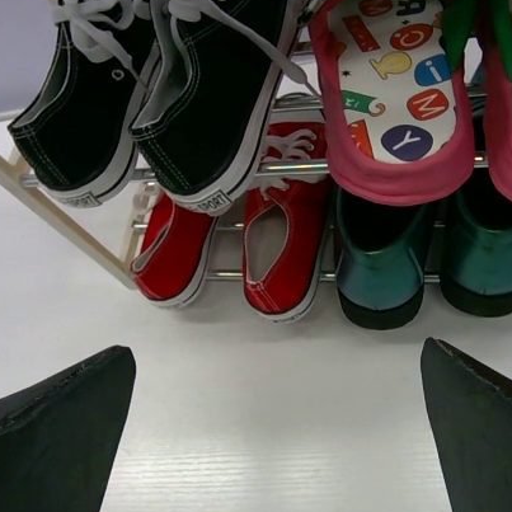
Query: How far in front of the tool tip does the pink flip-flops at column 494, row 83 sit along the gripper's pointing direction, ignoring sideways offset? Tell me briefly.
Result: Roughly 18.6cm.
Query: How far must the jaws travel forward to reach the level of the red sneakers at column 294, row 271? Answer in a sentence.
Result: That'd be 19.6cm.
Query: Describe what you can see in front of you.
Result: I see a shoe rack with metal bars standing on a pale surface. Black shoes with white laces and pink slippers with a colorful patterned insole are on the upper tier, while red lace-up shoes and shiny dark green footwear are below. Two dark gripper fingers show at the lower left and right edges.
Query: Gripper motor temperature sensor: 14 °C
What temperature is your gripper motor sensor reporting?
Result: My gripper motor temperature sensor reads 14 °C.
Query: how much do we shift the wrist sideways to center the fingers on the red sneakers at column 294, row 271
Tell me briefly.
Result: 0.7cm to the right, more or less.
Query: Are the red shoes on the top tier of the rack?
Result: No, the red shoes are on the lower tier.
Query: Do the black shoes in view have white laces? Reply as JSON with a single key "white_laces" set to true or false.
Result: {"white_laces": true}
